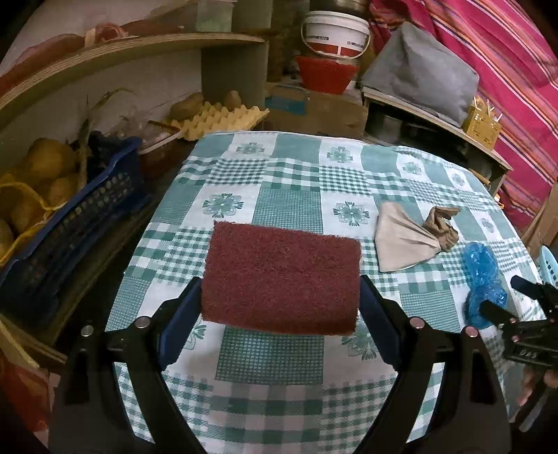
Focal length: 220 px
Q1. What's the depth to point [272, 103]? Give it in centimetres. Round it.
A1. 69 centimetres.

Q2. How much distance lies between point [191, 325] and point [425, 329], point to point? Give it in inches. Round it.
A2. 4 inches.

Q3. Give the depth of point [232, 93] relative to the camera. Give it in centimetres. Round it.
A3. 61 centimetres.

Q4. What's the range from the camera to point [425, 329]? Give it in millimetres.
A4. 62 millimetres.

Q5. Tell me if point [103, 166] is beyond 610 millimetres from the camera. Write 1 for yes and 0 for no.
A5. 0

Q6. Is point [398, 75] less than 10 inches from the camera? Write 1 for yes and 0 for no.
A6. 0

